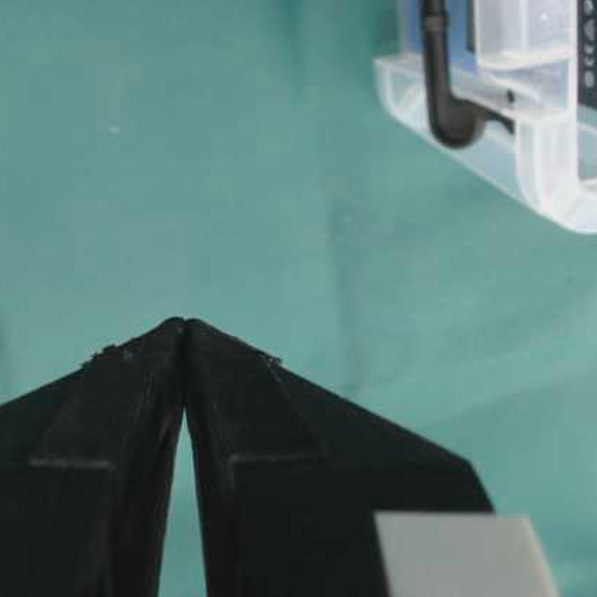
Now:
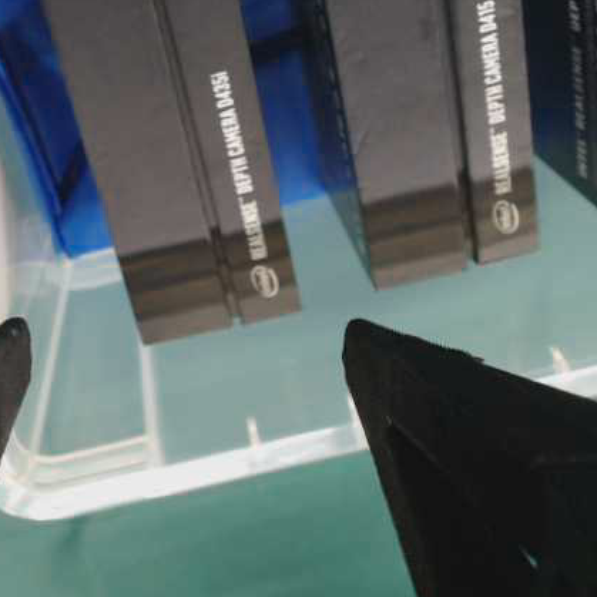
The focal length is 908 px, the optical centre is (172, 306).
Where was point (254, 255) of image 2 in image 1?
out of view
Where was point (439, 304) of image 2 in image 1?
out of view
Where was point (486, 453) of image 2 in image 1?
on the gripper
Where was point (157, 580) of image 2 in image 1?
hidden
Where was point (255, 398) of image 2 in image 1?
out of view
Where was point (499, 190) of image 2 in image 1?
out of view
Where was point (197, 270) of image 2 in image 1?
out of view
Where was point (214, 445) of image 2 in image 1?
out of view
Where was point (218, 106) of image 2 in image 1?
out of view
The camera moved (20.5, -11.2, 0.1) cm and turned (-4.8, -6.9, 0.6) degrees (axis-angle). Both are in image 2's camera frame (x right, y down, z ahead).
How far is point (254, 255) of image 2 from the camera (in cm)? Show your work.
Match in image 1: out of view, so can't triangulate
Estimated depth ≈ 28.5 cm
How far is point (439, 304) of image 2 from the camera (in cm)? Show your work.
Match in image 1: out of view, so can't triangulate
Estimated depth ≈ 29.2 cm
